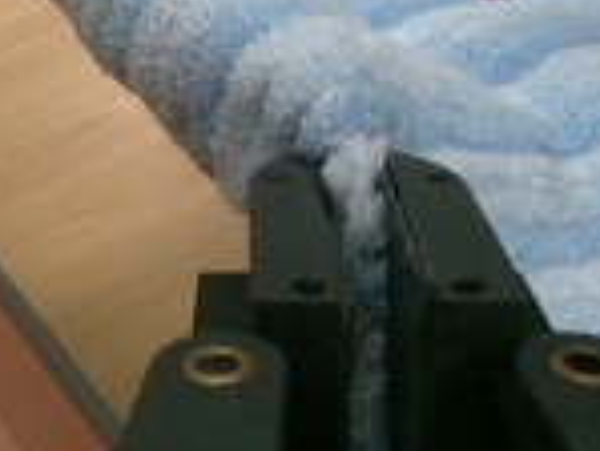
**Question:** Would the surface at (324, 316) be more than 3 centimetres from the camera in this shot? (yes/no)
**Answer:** yes

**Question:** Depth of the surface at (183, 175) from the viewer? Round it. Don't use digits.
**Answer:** forty centimetres

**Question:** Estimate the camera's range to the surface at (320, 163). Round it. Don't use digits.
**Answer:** twelve centimetres

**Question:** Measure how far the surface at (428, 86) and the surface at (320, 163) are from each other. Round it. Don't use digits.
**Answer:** four centimetres

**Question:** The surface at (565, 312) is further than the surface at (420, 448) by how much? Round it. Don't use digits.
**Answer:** six centimetres

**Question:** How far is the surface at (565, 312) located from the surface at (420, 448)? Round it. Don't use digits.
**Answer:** seven centimetres

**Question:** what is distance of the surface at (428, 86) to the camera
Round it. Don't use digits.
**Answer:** fifteen centimetres

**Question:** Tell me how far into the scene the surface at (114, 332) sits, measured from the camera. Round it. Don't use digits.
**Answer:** thirty-four centimetres

